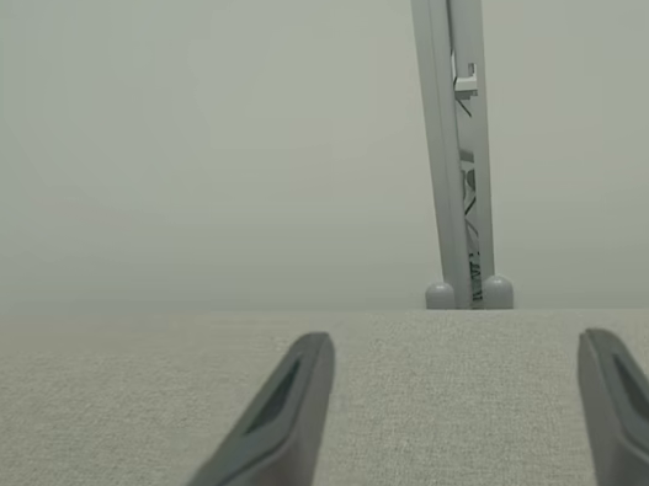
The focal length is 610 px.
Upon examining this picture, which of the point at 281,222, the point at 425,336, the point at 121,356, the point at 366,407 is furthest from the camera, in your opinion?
the point at 281,222

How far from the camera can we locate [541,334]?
402 millimetres

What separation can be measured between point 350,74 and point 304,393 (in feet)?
2.09

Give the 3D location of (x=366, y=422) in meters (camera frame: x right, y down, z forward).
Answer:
(0.023, 0.102, 0.340)

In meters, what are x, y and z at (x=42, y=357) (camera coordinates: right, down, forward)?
(-0.210, 0.088, 0.499)

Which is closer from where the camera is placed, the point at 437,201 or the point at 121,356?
the point at 121,356

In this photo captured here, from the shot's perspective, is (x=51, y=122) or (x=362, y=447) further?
(x=51, y=122)

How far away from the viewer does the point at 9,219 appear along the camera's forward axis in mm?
904

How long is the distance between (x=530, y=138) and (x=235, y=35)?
34.5cm

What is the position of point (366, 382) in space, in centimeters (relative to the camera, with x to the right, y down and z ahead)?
(2.5, 8.7, 37.9)

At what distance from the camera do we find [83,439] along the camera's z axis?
0.38 m

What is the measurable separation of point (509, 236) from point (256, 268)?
0.33 meters

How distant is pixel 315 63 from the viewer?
0.70 meters

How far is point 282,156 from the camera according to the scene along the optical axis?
0.75 meters

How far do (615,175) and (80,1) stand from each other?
0.63m

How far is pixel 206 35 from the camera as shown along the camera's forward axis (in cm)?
72.6

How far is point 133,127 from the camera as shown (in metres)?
0.80

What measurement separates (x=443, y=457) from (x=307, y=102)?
0.51 meters

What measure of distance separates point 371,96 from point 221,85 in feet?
0.57

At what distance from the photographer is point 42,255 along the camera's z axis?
914mm

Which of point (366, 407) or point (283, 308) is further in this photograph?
point (283, 308)

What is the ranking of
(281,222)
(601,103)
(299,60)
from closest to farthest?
(601,103) → (299,60) → (281,222)

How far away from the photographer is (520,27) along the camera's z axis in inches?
24.65
